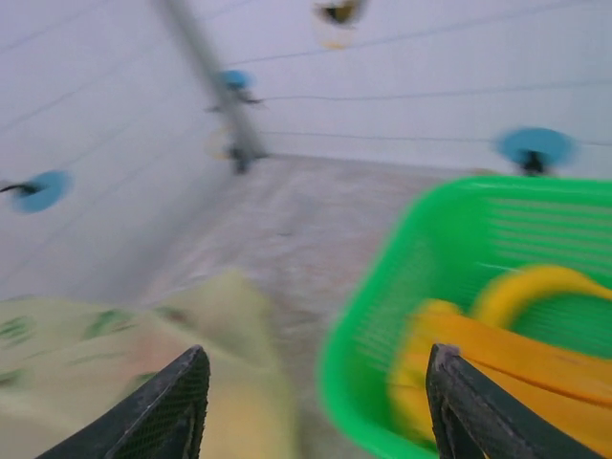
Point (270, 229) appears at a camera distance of 0.612 m.
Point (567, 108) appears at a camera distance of 0.410 m.
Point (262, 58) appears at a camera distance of 0.658 m.
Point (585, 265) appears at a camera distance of 0.328 m.
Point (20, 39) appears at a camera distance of 0.543 m.
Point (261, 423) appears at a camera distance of 0.258 m.
